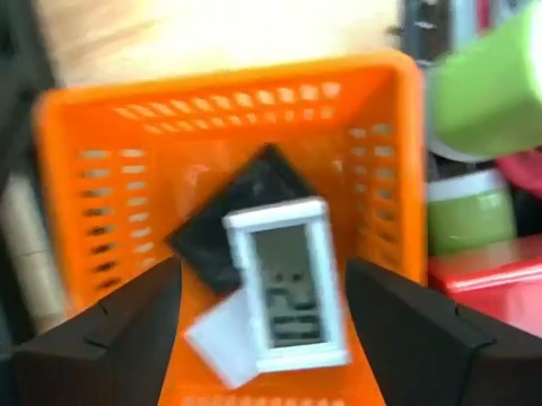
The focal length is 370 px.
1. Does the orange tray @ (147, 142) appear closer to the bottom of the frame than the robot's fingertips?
no
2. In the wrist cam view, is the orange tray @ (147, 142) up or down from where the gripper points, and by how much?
0.025 m up
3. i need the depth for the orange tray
0.169 m
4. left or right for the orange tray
left
